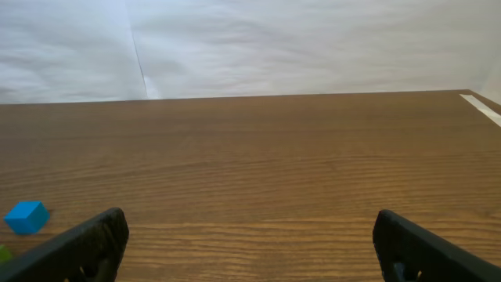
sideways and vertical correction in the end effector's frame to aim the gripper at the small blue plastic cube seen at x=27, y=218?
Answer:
26.3 cm left; 14.5 cm down
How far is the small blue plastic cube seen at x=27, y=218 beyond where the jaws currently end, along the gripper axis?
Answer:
around 14.2 cm
